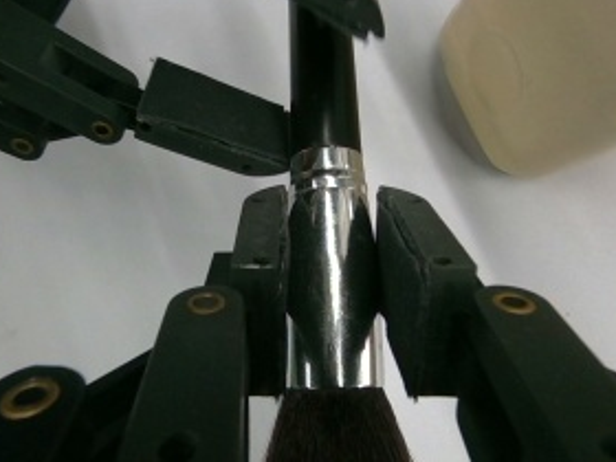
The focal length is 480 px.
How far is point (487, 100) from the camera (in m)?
0.19
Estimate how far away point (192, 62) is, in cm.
21.5
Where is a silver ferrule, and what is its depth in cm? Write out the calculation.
Position in the image: (333, 298)
Edge pixels: (334, 148), (334, 386)
Size in pixels = 386 − 148 = 238 px
Physical size ≈ 4.1 cm
Depth = focal length × physical size ÷ size in pixels = 480 × 4.1 ÷ 238 = 8.3 cm
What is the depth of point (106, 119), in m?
0.12
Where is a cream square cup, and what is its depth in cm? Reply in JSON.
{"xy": [599, 45], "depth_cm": 12.7}
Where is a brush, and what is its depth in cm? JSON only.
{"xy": [335, 421], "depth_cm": 7.1}
